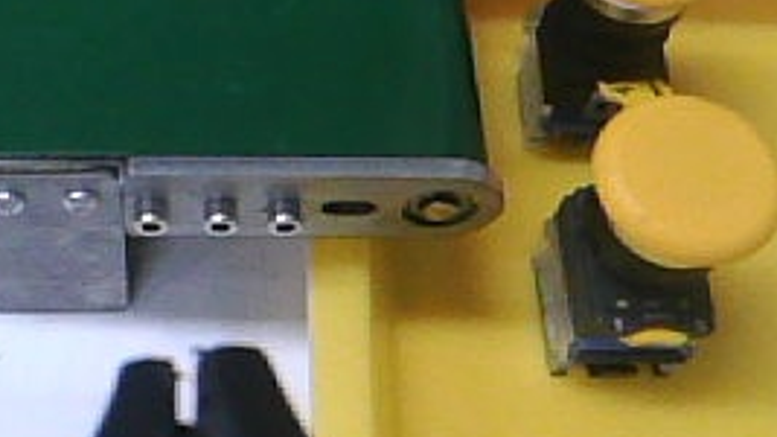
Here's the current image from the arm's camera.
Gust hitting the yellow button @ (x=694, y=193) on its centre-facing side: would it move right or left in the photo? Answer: right
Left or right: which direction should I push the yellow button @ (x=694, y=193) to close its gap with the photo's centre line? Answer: left
